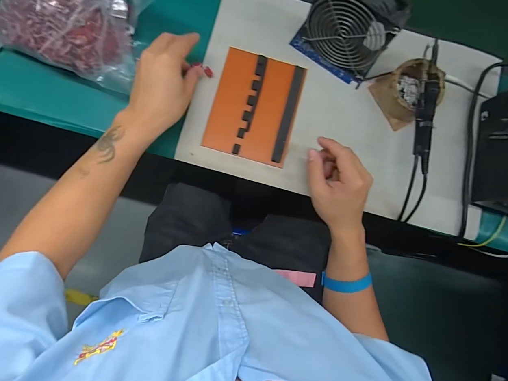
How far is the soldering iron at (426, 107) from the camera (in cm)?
39.5
